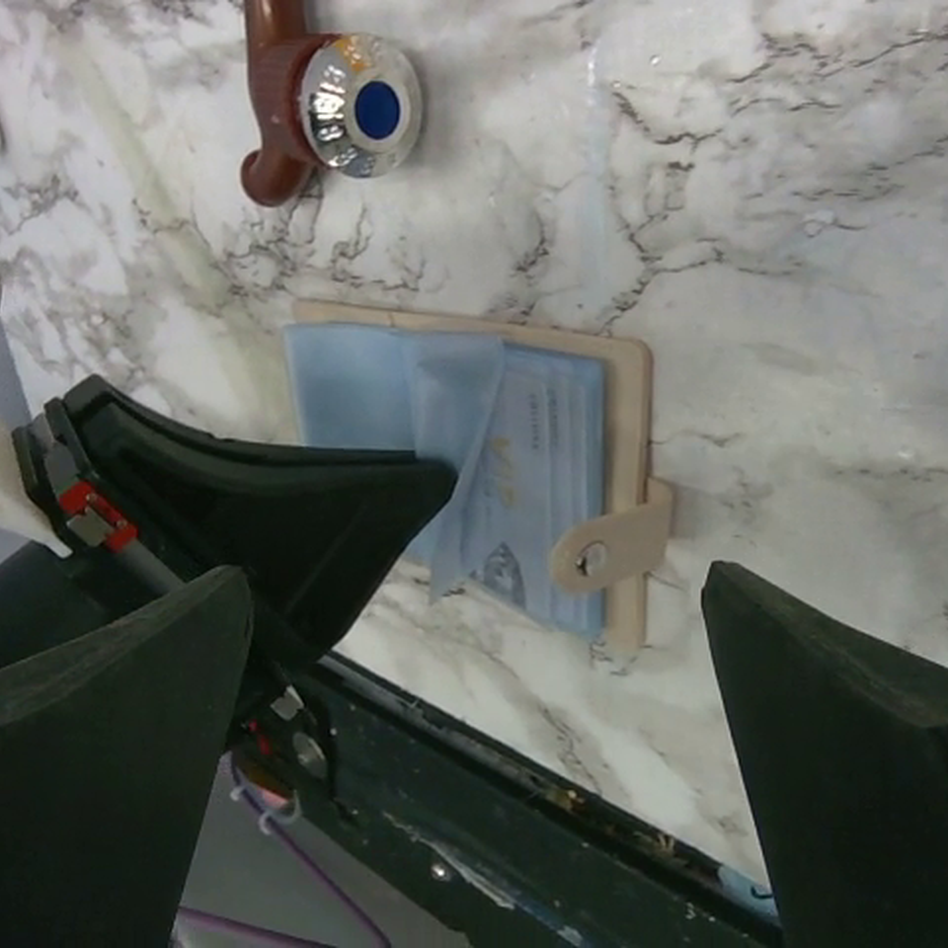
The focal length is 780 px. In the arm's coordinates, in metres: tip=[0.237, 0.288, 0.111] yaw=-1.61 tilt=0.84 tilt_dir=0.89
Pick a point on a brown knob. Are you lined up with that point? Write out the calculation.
Brown knob: pixel (348, 109)
Where the gripper would land if it went straight down: (714, 442)
Offset right in the picture ≈ -0.099 m
Offset up in the picture ≈ 0.086 m
Picture right, in the arm's axes = (cos(yaw), sin(yaw)) = (cos(-1.61), sin(-1.61)) = (-0.039, -0.999)
Picture up, in the arm's axes = (-sin(yaw), cos(yaw)) = (0.999, -0.039)
Move = offset right × picture right + offset up × picture up = -0.099 × (-0.039, -0.999) + 0.086 × (0.999, -0.039) = (0.090, 0.096) m
Target = tip + move = (0.237, 0.288) + (0.090, 0.096) = (0.327, 0.384) m
Distance to move = √(0.090² + 0.096²) = 0.132 m
Lined up (within 0.02 m)? 0.132 ≥ 0.02, so no
